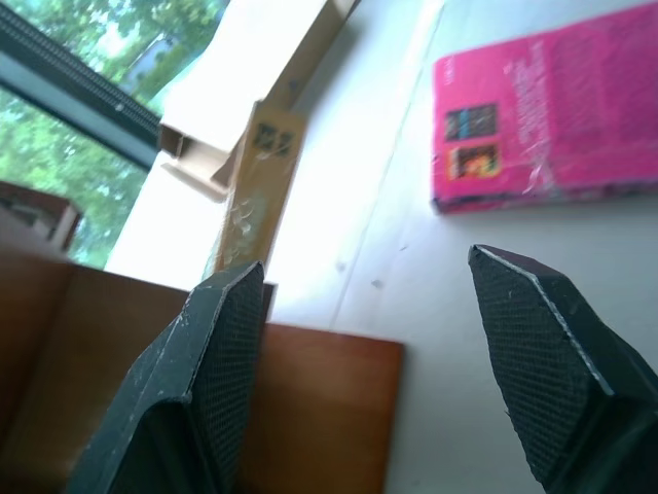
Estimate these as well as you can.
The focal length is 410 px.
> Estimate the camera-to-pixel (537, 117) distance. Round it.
32 centimetres
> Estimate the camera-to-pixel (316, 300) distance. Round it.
38 centimetres
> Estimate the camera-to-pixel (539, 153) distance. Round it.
31 centimetres
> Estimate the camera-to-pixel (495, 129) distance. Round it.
34 centimetres
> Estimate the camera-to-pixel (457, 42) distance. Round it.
41 centimetres
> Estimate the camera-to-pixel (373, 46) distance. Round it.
46 centimetres
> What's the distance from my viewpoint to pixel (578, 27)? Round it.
33 centimetres
